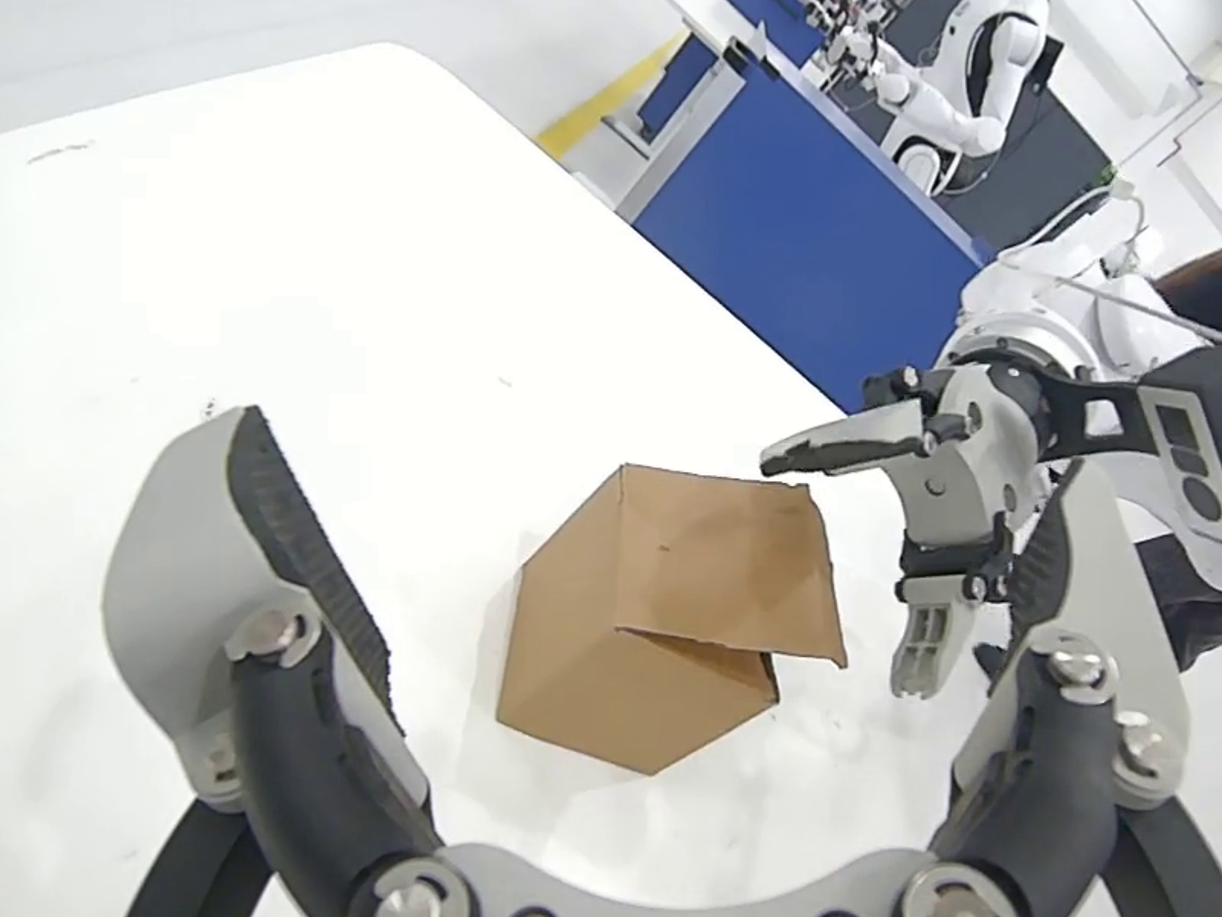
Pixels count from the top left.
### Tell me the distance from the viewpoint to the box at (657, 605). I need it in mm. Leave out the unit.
259

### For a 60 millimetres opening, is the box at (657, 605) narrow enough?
No

